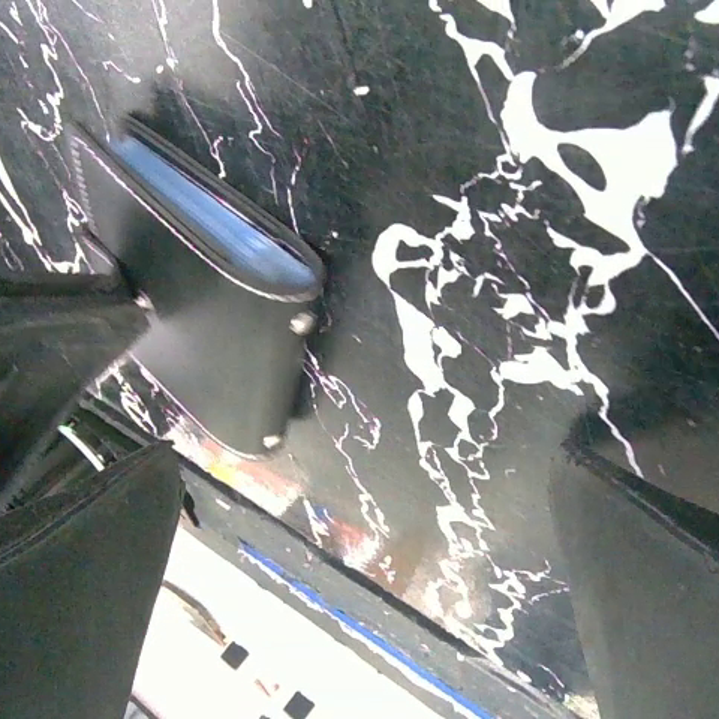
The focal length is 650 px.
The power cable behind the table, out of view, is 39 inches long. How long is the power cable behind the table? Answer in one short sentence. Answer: The power cable is 39 inches long.
Report the distance the case @ (222, 321) lies ahead of the fingertips along the gripper's heading. Roughly is fine. Answer: 5 centimeters
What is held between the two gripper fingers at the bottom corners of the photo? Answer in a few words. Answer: Nothing, the gap is empty
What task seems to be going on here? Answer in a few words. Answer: Handling a dark case, it seems
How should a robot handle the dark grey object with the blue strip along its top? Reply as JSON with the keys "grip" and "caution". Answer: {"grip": "close the fingers gently on its two broad sides", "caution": "avoid squeezing hard or scraping the blue strip"}
